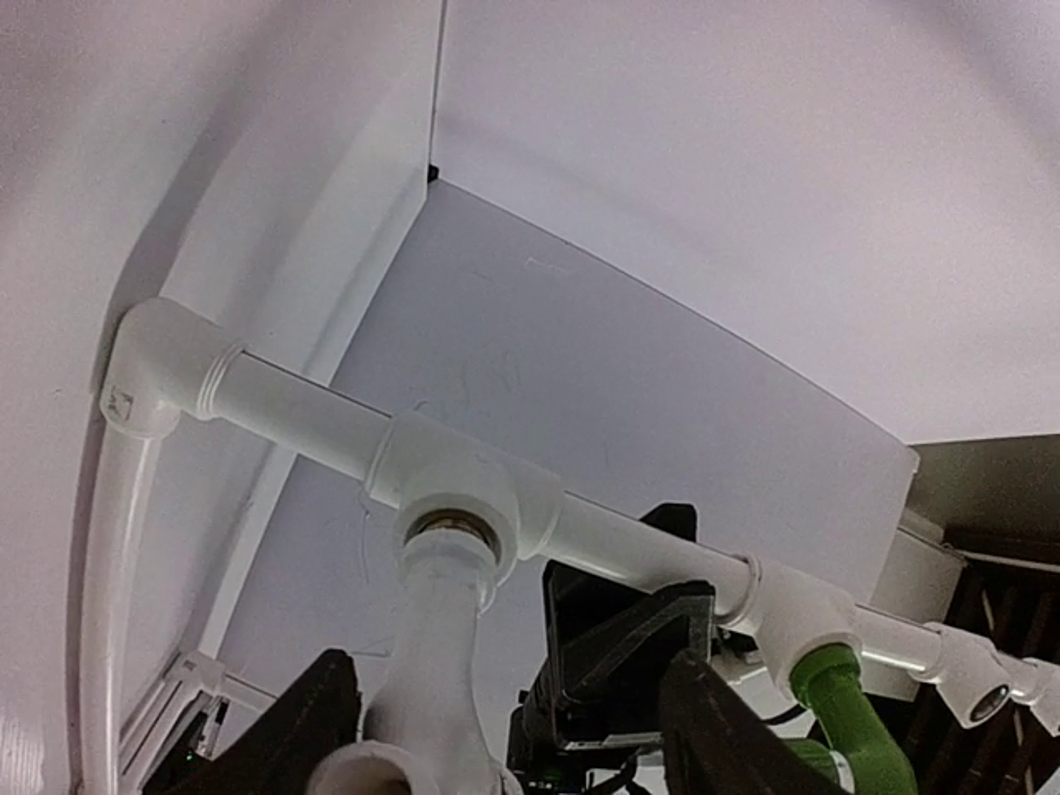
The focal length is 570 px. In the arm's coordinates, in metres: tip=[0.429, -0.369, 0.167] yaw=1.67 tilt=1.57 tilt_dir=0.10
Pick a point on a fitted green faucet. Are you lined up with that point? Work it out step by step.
Fitted green faucet: at (848, 714)
Where the gripper would land, going straight down: left of the image
Error right in the image ≈ -0.017 m (measured parallel to the ground, though from here the point appears right of the landing spot)
Error up in the image ≈ -0.021 m
Image right, in the arm's axes = (cos(yaw), sin(yaw)) = (cos(1.67), sin(1.67)) = (-0.099, 0.995)
Image up, in the arm's axes = (-sin(yaw), cos(yaw)) = (-0.995, -0.099)
Move = error right × image right + error up × image up = -0.017 × (-0.099, 0.995) + (-0.021) × (-0.995, -0.099) = (0.023, -0.015) m
Target = tip + move = (0.429, -0.369) + (0.023, -0.015) = (0.452, -0.384) m
Distance to move = √(0.023² + (-0.015)²) = 0.027 m
Lined up (within 0.02 m)? 0.027 ≥ 0.02, so no
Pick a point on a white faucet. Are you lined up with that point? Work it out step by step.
White faucet: at (434, 636)
Where the gripper would land, going straight down: left of the image
Error right in the image ≈ -0.016 m (measured parallel to the ground, though from here the point appears right of the landing spot)
Error up in the image ≈ -0.017 m
Image right, in the arm's axes = (cos(yaw), sin(yaw)) = (cos(1.67), sin(1.67)) = (-0.099, 0.995)
Image up, in the arm's axes = (-sin(yaw), cos(yaw)) = (-0.995, -0.099)
Move = error right × image right + error up × image up = -0.016 × (-0.099, 0.995) + (-0.017) × (-0.995, -0.099) = (0.018, -0.014) m
Target = tip + move = (0.429, -0.369) + (0.018, -0.014) = (0.447, -0.383) m
Distance to move = √(0.018² + (-0.014)²) = 0.023 m
Lined up (within 0.02 m)? 0.023 ≥ 0.02, so no
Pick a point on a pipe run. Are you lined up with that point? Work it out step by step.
Pipe run: at (307, 409)
Where the gripper would land, going straight down: left of the image
Error right in the image ≈ -0.028 m (measured parallel to the ground, though from here the point appears right of the landing spot)
Error up in the image ≈ -0.097 m
Image right, in the arm's axes = (cos(yaw), sin(yaw)) = (cos(1.67), sin(1.67)) = (-0.099, 0.995)
Image up, in the arm's axes = (-sin(yaw), cos(yaw)) = (-0.995, -0.099)
Move = error right × image right + error up × image up = -0.028 × (-0.099, 0.995) + (-0.097) × (-0.995, -0.099) = (0.099, -0.018) m
Target = tip + move = (0.429, -0.369) + (0.099, -0.018) = (0.528, -0.387) m
Distance to move = √(0.099² + (-0.018)²) = 0.101 m
Lined up (within 0.02 m)? 0.101 ≥ 0.02, so no
